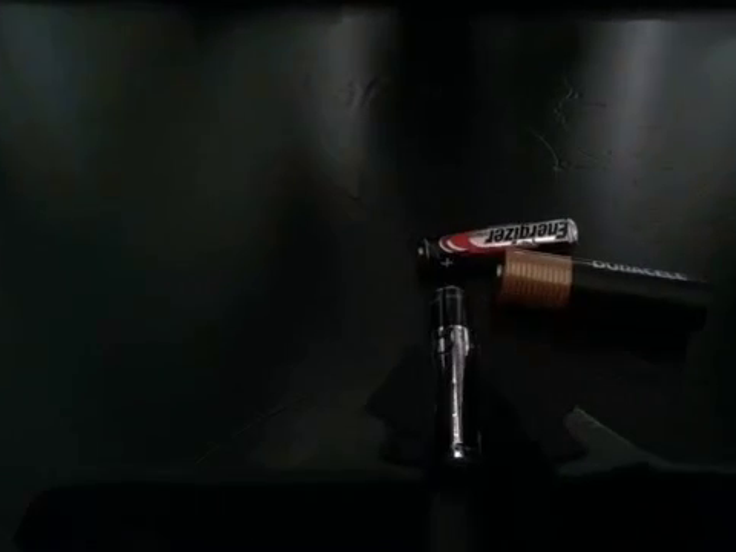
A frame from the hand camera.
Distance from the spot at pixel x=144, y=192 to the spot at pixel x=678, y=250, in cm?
around 14.9 cm
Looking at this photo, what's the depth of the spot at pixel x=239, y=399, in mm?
around 101 mm
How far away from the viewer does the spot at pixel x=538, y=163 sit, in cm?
around 15.4 cm
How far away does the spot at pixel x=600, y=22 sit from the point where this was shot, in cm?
around 23.3 cm
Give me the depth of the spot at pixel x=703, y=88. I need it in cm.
around 18.7 cm
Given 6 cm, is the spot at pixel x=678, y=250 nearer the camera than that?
no
